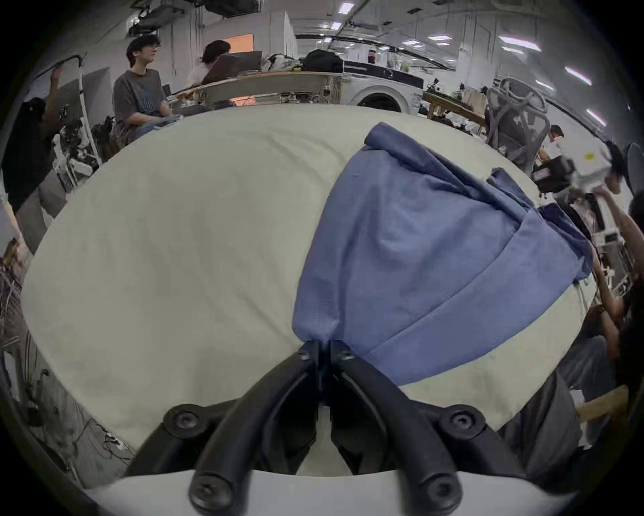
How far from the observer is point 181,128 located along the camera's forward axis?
43.3cm

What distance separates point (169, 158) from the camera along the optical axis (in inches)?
9.93

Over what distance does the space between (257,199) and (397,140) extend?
18.9cm

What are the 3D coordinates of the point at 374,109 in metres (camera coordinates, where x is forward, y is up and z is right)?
(0.680, 0.680, 0.237)

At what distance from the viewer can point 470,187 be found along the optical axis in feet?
0.678

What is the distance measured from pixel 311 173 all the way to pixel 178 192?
166 millimetres

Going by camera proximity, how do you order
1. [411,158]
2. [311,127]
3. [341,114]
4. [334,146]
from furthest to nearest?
1. [341,114]
2. [311,127]
3. [334,146]
4. [411,158]

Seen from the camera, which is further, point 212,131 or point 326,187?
point 212,131

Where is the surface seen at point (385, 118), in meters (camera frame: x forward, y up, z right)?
(0.539, 0.500, 0.227)

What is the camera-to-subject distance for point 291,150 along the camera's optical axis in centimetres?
24.9

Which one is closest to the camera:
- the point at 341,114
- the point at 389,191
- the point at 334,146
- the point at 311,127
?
the point at 389,191

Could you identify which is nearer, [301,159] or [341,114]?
[301,159]

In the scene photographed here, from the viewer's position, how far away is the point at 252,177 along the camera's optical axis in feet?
0.653

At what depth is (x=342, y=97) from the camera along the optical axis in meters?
0.955

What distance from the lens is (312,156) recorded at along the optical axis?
0.782 ft

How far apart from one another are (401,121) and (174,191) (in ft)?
2.395

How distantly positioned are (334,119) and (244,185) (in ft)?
1.282

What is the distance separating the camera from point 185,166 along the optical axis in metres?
0.224

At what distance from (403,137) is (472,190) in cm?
12.4

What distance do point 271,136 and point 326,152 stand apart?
127 millimetres

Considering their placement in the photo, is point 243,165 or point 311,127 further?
point 311,127

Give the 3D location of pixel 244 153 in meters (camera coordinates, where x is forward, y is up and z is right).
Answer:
(0.242, 0.157, -0.117)

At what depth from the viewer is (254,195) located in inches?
7.09
